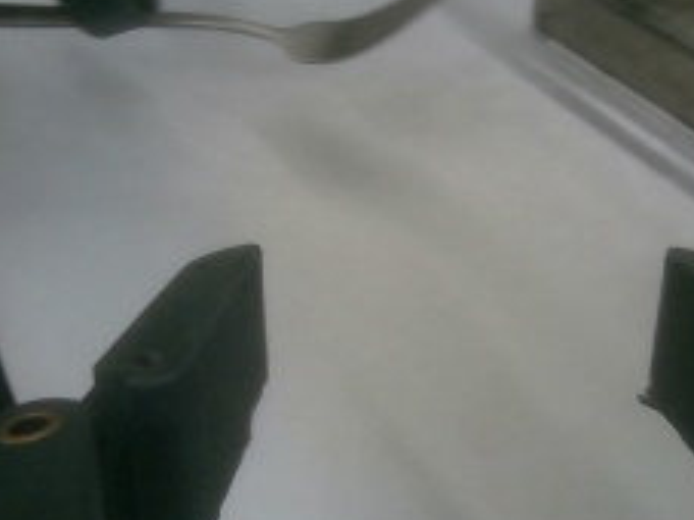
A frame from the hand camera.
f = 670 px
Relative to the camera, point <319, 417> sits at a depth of 7.7 inches.
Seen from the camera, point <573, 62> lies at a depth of 10.5 inches.
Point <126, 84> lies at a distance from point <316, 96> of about 3.4 inches.
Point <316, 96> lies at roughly 10.9 inches from the camera.
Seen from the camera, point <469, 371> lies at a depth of 7.8 inches.
